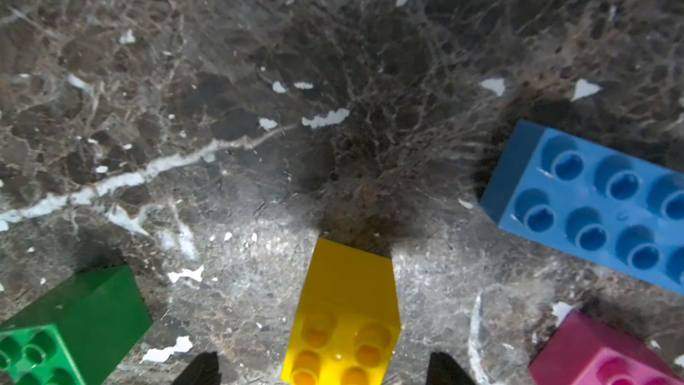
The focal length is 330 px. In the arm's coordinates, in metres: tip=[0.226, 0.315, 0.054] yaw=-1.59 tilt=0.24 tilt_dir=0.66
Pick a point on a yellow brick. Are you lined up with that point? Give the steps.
Yellow brick: pixel (343, 321)
Where the gripper would land: (326, 349)
Error right in the picture ~ 0.005 m
Error up in the picture ~ 0.008 m
Picture right, in the arm's axes = (cos(yaw), sin(yaw)) = (cos(-1.59), sin(-1.59)) = (-0.019, -1.000)
Picture up, in the arm's axes = (-sin(yaw), cos(yaw)) = (1.000, -0.019)
Move = error right * picture right + error up * picture up = 0.005 * (-0.019, -1.000) + 0.008 * (1.000, -0.019) = (0.008, -0.005) m
Target = tip + move = (0.226, 0.315) + (0.008, -0.005) = (0.234, 0.310) m
Length of the move = sqrt(0.008**2 + (-0.005)**2) = 0.009 m
Lined up (within 0.02 m)? 0.009 < 0.02, so yes
